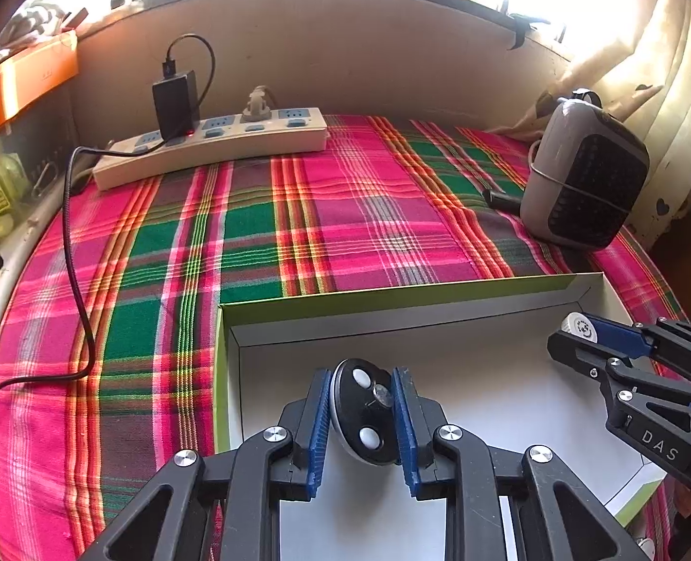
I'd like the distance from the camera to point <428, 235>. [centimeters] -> approximately 21.0 cm
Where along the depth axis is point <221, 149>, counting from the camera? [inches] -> approximately 9.8 in
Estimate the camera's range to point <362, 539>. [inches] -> approximately 3.4 in
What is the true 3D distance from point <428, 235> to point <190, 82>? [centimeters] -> approximately 26.7 cm
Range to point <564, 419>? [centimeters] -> approximately 12.3 cm
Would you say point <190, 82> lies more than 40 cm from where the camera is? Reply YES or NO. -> NO
